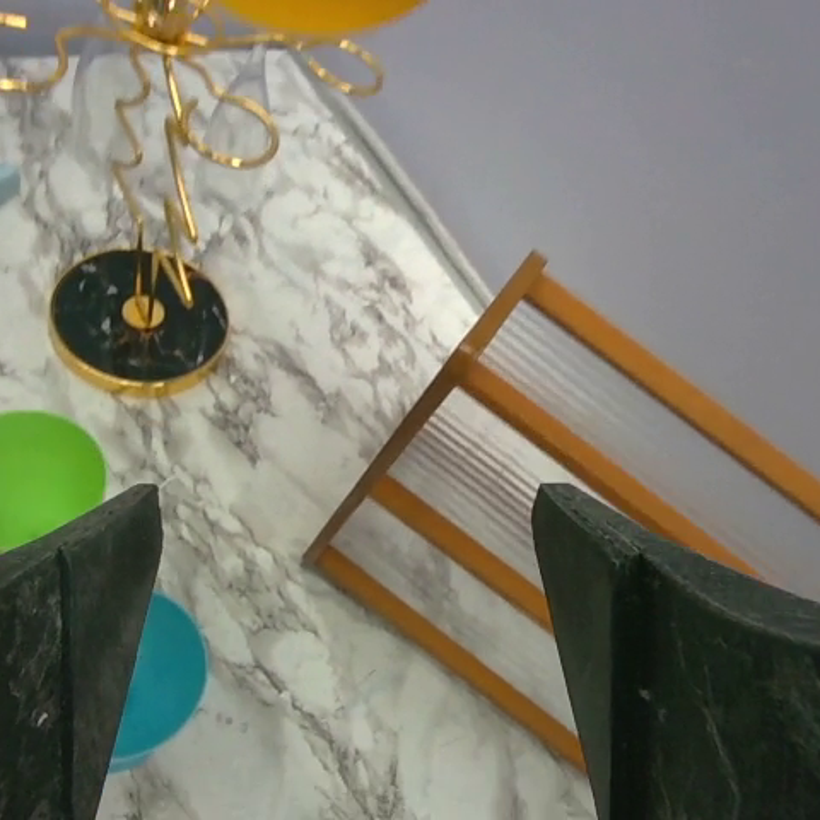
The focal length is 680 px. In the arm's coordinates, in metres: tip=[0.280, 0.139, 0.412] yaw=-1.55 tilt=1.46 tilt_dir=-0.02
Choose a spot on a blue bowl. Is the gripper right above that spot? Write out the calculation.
Blue bowl: at (168, 682)
Where the gripper would land: (197, 694)
Error right in the picture ≈ -0.014 m
Error up in the picture ≈ 0.008 m
Picture right, in the arm's axes = (cos(yaw), sin(yaw)) = (cos(-1.55), sin(-1.55)) = (0.021, -1.000)
Picture up, in the arm's axes = (-sin(yaw), cos(yaw)) = (1.000, 0.021)
Move = error right × picture right + error up × picture up = -0.014 × (0.021, -1.000) + 0.008 × (1.000, 0.021) = (0.008, 0.014) m
Goal = tip + move = (0.280, 0.139) + (0.008, 0.014) = (0.288, 0.153) m
Distance to move = √(0.008² + 0.014²) = 0.016 m
Lined up (within 0.02 m)? 0.016 < 0.02, so yes
